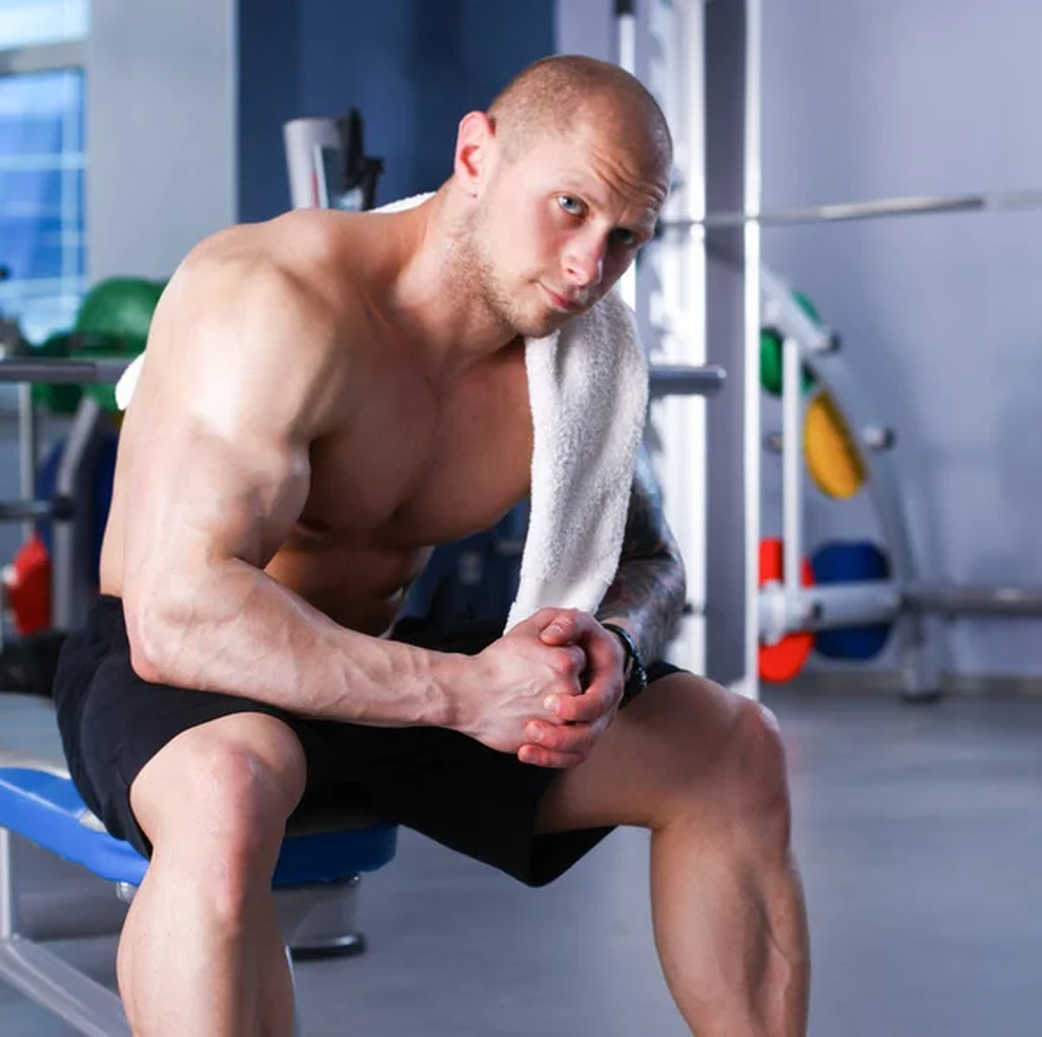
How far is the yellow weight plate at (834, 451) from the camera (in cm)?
478.9
